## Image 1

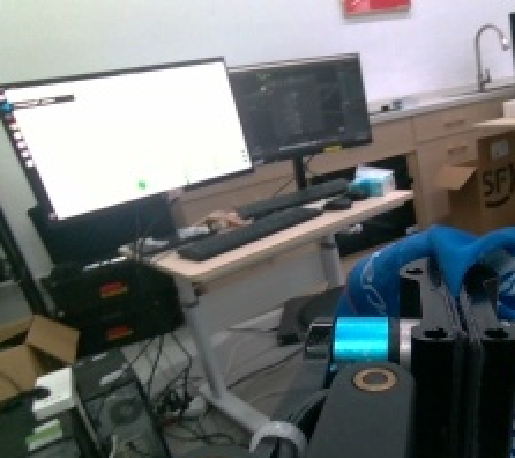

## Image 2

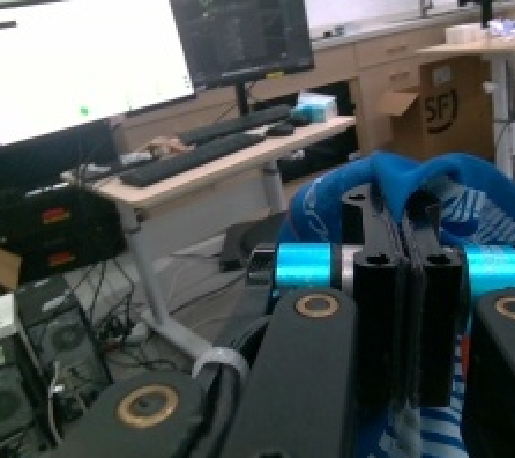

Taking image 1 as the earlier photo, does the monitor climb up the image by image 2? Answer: yes
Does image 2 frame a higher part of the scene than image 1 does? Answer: no
